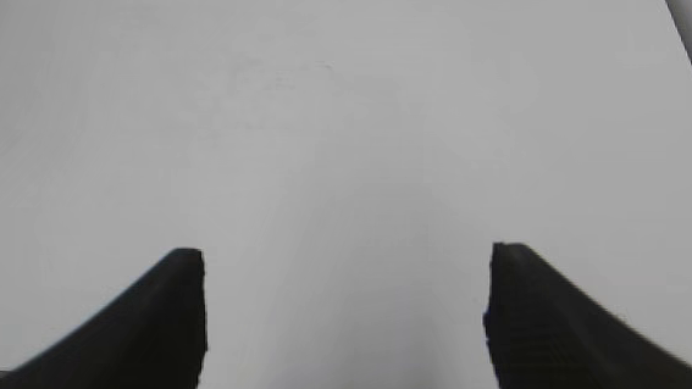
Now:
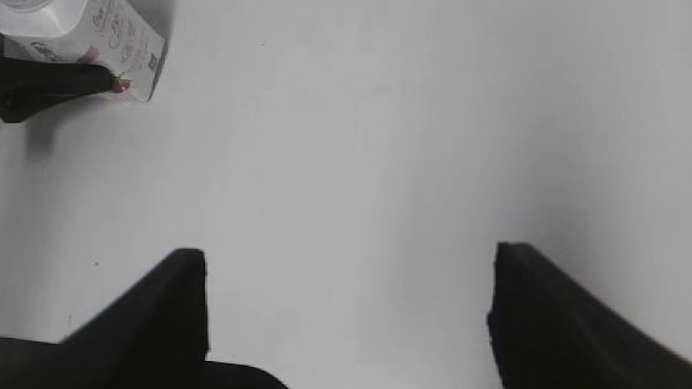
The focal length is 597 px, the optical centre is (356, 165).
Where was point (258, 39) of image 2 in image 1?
[133, 73]
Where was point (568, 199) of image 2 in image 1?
[415, 219]
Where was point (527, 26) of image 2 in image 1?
[382, 86]
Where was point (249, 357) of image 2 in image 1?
hidden
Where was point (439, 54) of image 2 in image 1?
[306, 99]
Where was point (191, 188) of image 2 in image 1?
[37, 195]
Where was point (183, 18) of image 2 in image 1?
[58, 49]
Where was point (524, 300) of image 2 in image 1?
on the gripper
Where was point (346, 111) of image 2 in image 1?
[214, 137]
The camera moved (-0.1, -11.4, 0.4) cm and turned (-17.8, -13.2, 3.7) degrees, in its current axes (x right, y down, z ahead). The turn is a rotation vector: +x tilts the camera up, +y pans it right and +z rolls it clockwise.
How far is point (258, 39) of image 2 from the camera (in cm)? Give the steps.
Match in image 1: (133, 73)
Lens distortion: small
With the camera's turn undone = (133, 73) rotated by (17.8, 13.2, -3.7) degrees = (255, -110)
Disparity in y = -110 - 39 = -149 px
Pixels from centre = -110 - 165 = -275 px
Depth = (focal length * move down - pixels from centre * move ahead) / disparity = (597 * (-11.4) - (-275) * 0.4) / (-149) = (-6805.8 - (-110)) / (-149) = -6695.8 / (-149) = 44.9 cm
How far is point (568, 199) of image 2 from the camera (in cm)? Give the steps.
Match in image 1: (415, 219)
Lens distortion: small
With the camera's turn undone = (415, 219) rotated by (17.8, 13.2, -3.7) degrees = (561, 19)
Disparity in y = 19 - 199 = -180 px
Pixels from centre = 19 - 165 = -146 px
Depth = (focal length * move down - pixels from centre * move ahead) / disparity = (597 * (-11.4) - (-146) * 0.4) / (-180) = (-6805.8 - (-58.4)) / (-180) = -6747.4 / (-180) = 37.5 cm
